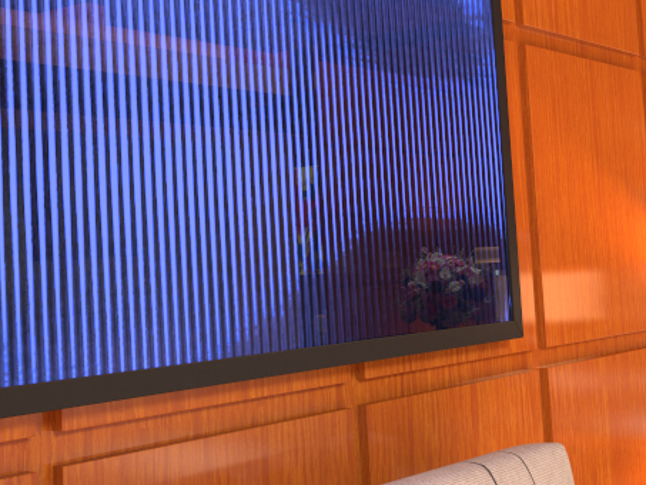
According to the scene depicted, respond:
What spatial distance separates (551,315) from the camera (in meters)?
3.19

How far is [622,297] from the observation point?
3.56 m

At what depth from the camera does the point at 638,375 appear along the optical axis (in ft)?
11.8

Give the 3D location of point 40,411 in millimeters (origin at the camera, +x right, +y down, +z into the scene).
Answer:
(-389, 232, 1744)

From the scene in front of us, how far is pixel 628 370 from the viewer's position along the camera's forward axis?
355cm

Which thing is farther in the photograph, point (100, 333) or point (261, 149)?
point (261, 149)

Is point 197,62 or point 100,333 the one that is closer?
point 100,333

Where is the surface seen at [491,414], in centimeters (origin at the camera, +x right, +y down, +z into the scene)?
(37, 38, 291)

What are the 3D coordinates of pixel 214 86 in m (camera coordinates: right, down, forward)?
(-0.18, -0.26, 2.09)

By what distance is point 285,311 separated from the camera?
222 cm

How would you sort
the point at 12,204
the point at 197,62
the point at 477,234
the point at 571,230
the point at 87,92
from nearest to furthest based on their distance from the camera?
the point at 12,204, the point at 87,92, the point at 197,62, the point at 477,234, the point at 571,230

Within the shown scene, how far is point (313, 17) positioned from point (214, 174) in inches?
16.9

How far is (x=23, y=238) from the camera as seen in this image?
68.4 inches

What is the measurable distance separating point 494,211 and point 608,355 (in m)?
0.79

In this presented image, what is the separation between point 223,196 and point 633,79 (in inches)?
78.6

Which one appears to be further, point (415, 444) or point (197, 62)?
point (415, 444)

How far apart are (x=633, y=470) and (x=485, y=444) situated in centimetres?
83

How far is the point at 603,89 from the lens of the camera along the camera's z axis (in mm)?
3550

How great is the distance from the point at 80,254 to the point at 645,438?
2240 mm

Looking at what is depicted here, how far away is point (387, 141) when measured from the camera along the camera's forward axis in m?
2.52

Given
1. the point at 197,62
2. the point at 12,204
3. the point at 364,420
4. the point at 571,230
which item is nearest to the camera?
the point at 12,204

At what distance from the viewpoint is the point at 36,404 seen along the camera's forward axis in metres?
1.74

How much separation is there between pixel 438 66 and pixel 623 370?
4.04ft
